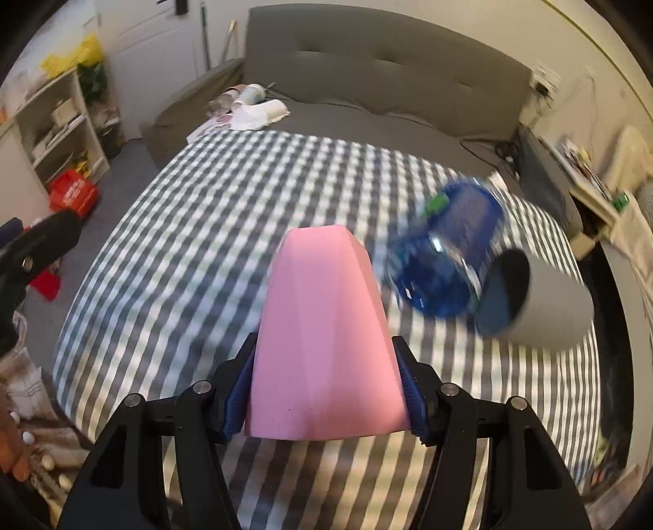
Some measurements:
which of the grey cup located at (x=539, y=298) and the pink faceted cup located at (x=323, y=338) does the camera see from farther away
The grey cup
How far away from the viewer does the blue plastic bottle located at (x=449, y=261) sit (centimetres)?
~12.4 cm
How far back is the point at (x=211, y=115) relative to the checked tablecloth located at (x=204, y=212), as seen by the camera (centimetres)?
~51.7 cm
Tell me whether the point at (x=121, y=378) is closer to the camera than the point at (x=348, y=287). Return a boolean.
False
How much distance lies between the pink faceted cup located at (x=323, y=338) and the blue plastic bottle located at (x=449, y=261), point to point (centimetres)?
~8.3 cm
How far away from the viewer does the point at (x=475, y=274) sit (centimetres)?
~12.3 cm
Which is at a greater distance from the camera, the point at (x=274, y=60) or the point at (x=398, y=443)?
The point at (x=274, y=60)
